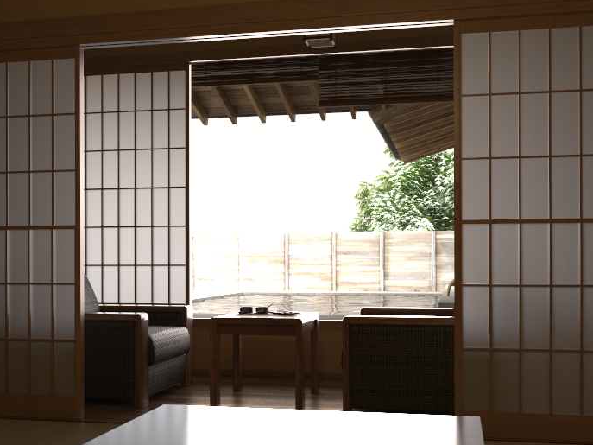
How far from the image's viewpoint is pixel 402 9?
3.64 meters

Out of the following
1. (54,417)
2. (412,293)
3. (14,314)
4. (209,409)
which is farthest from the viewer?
(412,293)

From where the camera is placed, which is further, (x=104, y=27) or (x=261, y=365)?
(x=261, y=365)

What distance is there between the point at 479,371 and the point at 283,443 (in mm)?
4535

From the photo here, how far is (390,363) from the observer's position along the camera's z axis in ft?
12.9

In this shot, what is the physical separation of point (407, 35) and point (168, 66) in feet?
5.74

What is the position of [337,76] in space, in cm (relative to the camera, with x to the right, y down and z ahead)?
(29, -103, 549)

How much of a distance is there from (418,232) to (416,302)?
2.69 m

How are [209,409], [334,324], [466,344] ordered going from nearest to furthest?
[209,409]
[334,324]
[466,344]

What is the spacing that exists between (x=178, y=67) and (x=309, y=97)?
164cm

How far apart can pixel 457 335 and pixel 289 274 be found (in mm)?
8154

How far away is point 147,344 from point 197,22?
178 cm

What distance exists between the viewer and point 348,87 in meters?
5.47

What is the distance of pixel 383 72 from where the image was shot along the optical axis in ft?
17.9

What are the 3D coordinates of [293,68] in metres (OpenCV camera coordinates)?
(-0.02, -1.10, 5.56)

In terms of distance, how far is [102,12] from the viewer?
13.0 ft

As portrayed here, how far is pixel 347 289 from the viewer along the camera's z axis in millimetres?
11453

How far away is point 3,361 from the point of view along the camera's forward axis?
6998 millimetres

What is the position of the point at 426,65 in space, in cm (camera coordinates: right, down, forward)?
(90, -109, 536)

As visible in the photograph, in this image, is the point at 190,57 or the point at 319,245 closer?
the point at 190,57

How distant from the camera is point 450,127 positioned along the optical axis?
29.1 ft

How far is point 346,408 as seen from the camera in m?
3.96

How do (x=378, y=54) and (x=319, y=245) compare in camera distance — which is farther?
(x=319, y=245)
